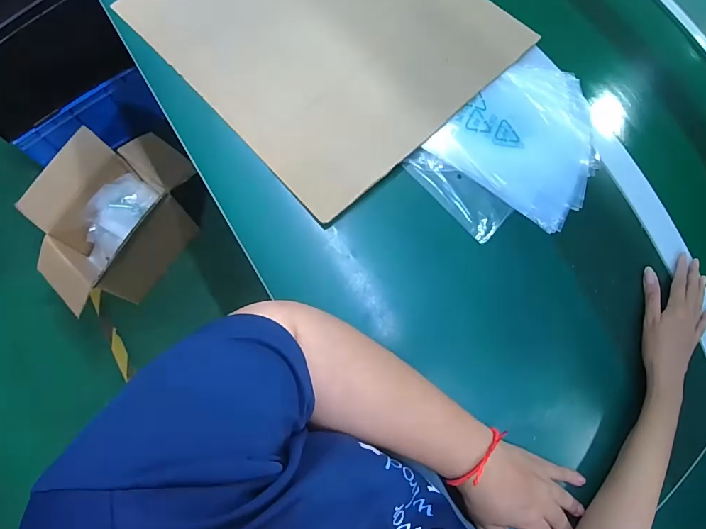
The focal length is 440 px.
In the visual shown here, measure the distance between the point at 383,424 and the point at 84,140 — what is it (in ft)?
3.18

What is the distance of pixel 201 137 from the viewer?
17.41 inches

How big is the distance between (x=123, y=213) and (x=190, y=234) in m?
0.20

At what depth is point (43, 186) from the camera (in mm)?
838

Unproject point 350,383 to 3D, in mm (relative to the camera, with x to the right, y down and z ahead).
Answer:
(1, 87, 317)

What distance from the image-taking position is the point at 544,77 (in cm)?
47.0

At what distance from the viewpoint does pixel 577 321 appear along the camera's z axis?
409mm

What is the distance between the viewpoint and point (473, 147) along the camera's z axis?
44.5 centimetres

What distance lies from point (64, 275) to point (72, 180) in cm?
24.1

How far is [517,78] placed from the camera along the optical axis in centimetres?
46.7

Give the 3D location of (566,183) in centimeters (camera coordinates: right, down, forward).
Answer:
(24.5, -8.3, 44.1)

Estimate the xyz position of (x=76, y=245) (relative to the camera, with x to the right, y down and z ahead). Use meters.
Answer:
(-0.739, -0.044, 1.006)

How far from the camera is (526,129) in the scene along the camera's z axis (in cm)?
45.0

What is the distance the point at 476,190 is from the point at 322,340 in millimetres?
231

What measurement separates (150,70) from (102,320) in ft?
2.92

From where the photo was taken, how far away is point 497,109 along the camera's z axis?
17.93 inches

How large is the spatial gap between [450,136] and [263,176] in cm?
20.4

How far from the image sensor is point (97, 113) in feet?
3.34
